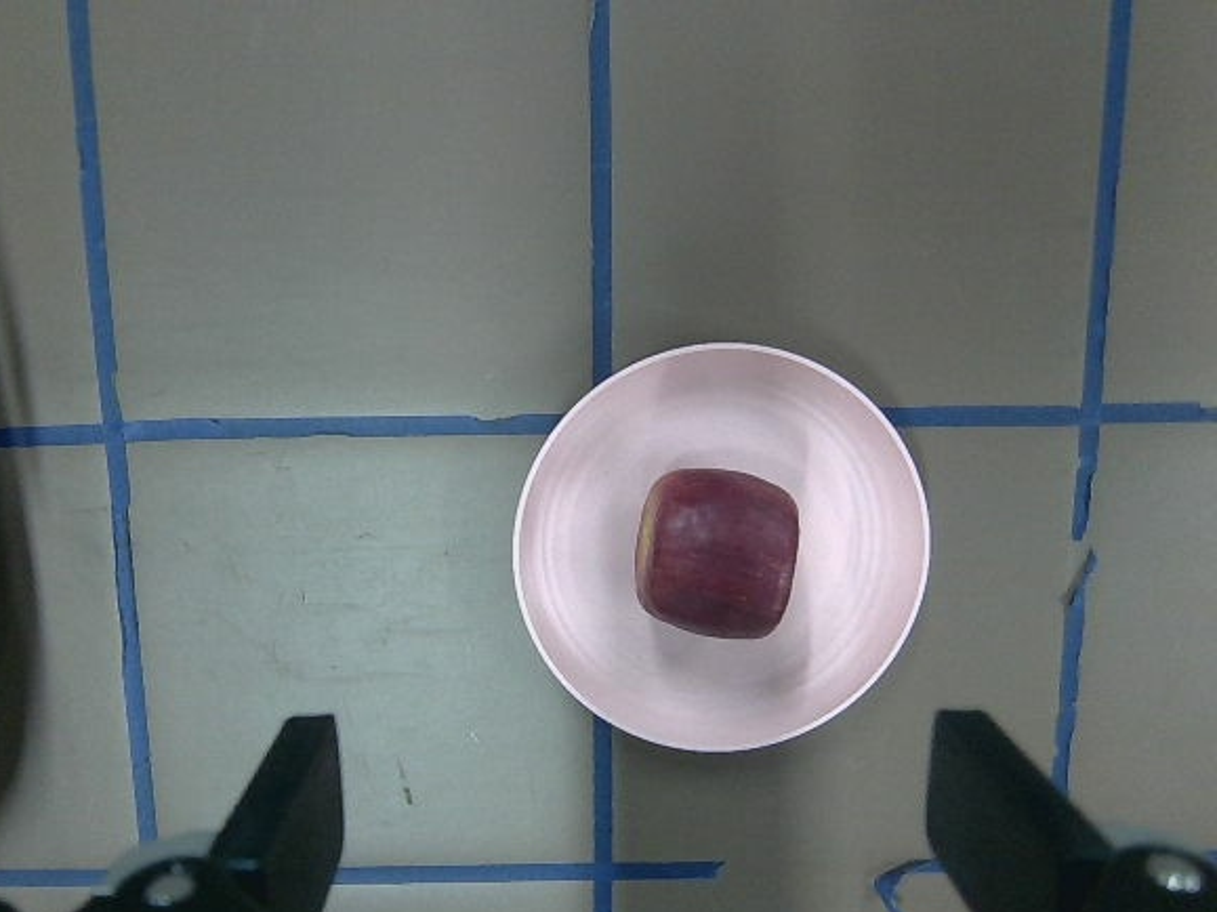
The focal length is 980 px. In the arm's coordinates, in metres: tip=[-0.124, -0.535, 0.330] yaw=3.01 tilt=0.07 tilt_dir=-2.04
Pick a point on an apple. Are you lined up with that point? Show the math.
Apple: pixel (719, 530)
Going straight down, the gripper lands at: (584, 490)
Offset right in the image ~ 0.055 m
Offset up in the image ~ -0.009 m
Image right, in the arm's axes = (cos(yaw), sin(yaw)) = (cos(3.01), sin(3.01)) = (-0.991, 0.131)
Image up, in the arm's axes = (-sin(yaw), cos(yaw)) = (-0.131, -0.991)
Move = offset right * image right + offset up * image up = 0.055 * (-0.991, 0.131) + (-0.009) * (-0.131, -0.991) = (-0.053, 0.016) m
Target = tip + move = (-0.124, -0.535) + (-0.053, 0.016) = (-0.177, -0.519) m
Distance to move = sqrt((-0.053)**2 + 0.016**2) = 0.055 m
Lined up (within 0.02 m)? 0.055 >= 0.02, so no
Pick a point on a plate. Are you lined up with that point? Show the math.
Plate: pixel (747, 408)
Going straight down, the gripper lands at: (584, 490)
Offset right in the image ~ 0.079 m
Offset up in the image ~ 0.038 m
Image right, in the arm's axes = (cos(yaw), sin(yaw)) = (cos(3.01), sin(3.01)) = (-0.991, 0.131)
Image up, in the arm's axes = (-sin(yaw), cos(yaw)) = (-0.131, -0.991)
Move = offset right * image right + offset up * image up = 0.079 * (-0.991, 0.131) + 0.038 * (-0.131, -0.991) = (-0.083, -0.027) m
Target = tip + move = (-0.124, -0.535) + (-0.083, -0.027) = (-0.207, -0.562) m
Distance to move = sqrt((-0.083)**2 + (-0.027)**2) = 0.087 m
Lined up (within 0.02 m)? 0.087 >= 0.02, so no
